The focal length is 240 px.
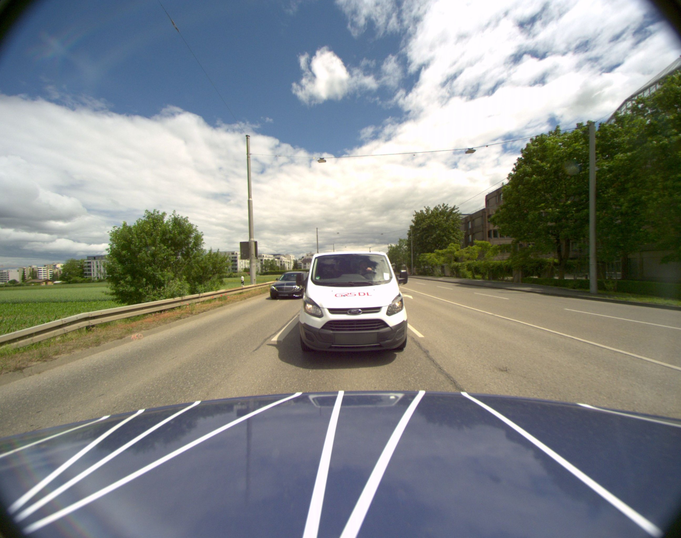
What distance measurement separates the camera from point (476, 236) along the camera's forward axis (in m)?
51.0

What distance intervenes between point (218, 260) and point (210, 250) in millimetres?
910

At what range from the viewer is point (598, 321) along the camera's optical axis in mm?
7324

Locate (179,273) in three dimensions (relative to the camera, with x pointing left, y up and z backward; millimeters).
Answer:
(6177, -58, -9076)

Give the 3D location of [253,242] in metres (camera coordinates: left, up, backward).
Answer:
(5.93, 1.93, -16.09)

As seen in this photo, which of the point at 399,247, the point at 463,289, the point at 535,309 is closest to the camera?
the point at 535,309

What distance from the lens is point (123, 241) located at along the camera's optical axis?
23.4ft

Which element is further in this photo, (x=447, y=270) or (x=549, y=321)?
(x=447, y=270)

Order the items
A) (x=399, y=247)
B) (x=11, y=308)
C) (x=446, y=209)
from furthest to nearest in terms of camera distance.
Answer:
(x=399, y=247), (x=446, y=209), (x=11, y=308)

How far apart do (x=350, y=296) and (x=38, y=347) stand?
6.02m

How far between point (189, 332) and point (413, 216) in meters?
51.5

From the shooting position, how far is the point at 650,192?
449 inches

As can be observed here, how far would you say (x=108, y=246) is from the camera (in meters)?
7.77

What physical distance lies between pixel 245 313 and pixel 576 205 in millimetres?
23376

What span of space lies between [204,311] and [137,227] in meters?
3.44

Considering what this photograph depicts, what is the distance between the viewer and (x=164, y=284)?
784 cm

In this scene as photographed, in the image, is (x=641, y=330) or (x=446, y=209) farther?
(x=446, y=209)

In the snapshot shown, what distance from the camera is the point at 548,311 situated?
29.2 ft

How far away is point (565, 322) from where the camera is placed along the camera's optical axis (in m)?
7.12

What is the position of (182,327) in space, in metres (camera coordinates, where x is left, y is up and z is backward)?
(4.76, -1.68, -7.14)

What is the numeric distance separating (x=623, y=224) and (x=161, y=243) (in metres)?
21.4

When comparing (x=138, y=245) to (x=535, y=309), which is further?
(x=535, y=309)

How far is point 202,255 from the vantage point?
9429mm
